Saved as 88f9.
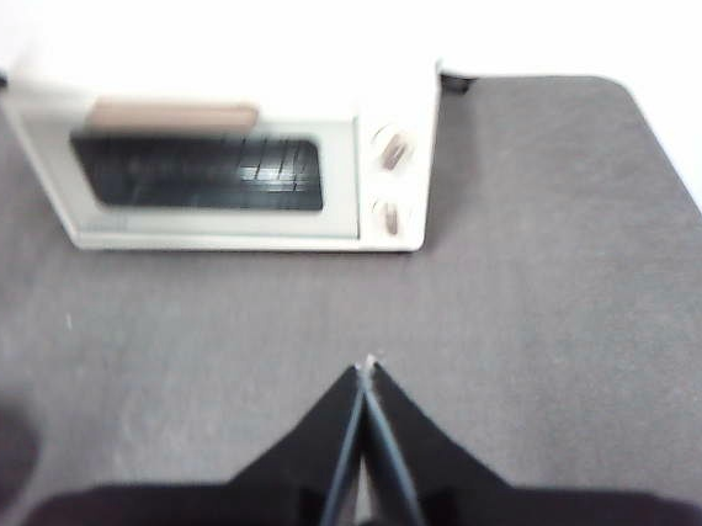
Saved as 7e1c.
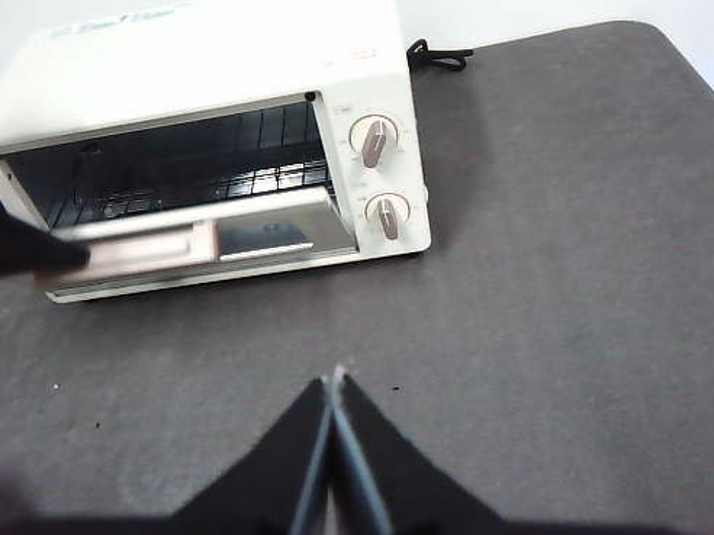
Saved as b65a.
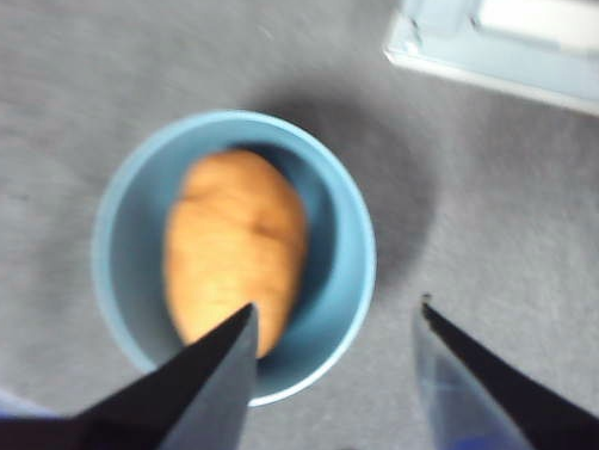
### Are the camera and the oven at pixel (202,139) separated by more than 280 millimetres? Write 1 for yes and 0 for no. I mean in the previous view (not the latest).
1

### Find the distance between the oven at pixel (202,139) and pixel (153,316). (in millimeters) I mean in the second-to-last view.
About 173 millimetres.

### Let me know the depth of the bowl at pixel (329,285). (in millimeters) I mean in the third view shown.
About 256 millimetres.

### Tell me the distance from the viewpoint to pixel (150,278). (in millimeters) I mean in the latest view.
About 256 millimetres.

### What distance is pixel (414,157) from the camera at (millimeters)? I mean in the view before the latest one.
About 506 millimetres.

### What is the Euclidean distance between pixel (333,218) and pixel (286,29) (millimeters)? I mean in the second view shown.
About 159 millimetres.

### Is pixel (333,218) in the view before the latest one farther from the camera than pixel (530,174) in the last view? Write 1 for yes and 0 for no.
1

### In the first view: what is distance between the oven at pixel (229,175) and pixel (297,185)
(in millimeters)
About 63 millimetres.

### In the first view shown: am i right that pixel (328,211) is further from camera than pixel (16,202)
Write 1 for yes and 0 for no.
0

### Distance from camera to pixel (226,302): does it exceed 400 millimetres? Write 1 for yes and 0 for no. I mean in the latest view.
0

